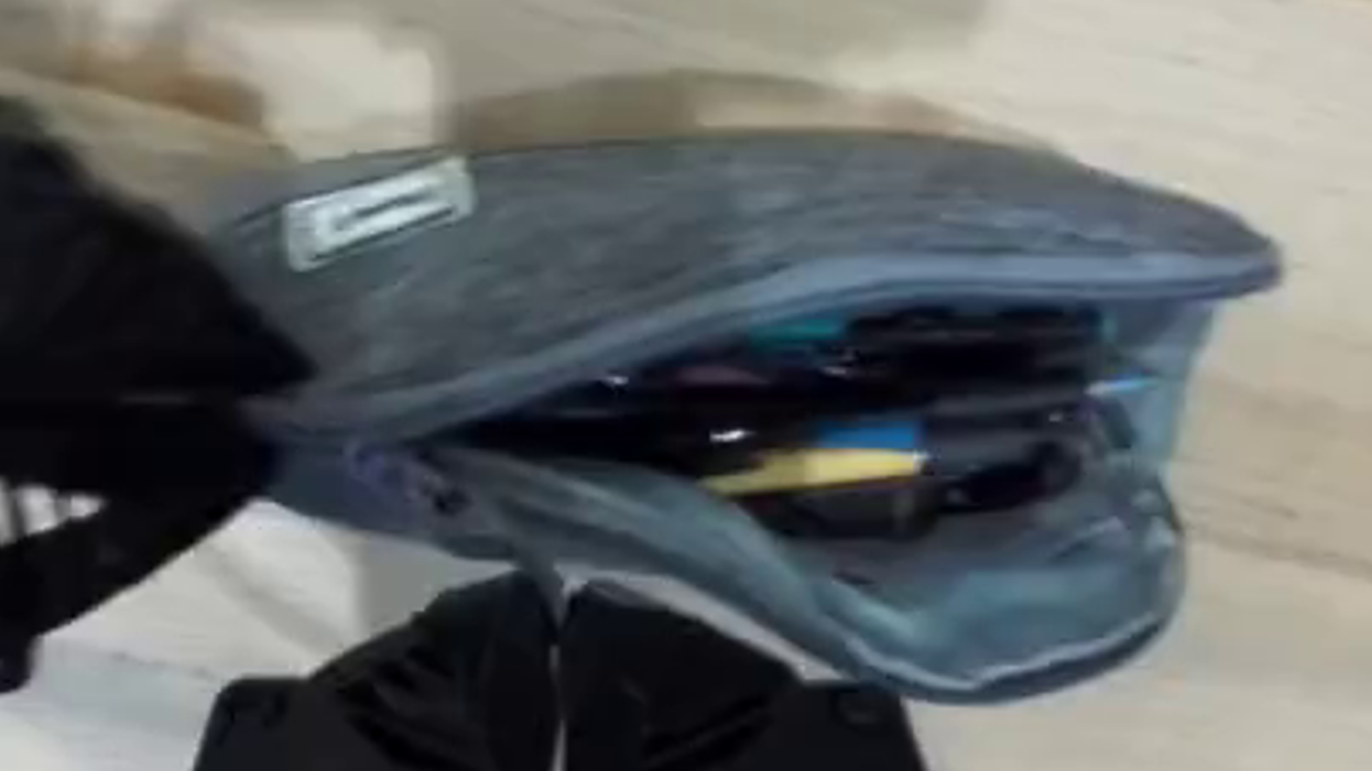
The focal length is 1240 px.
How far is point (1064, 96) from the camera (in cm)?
29.6
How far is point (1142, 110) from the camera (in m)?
0.298
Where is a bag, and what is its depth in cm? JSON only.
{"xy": [500, 276], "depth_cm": 22.8}
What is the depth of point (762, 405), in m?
0.276
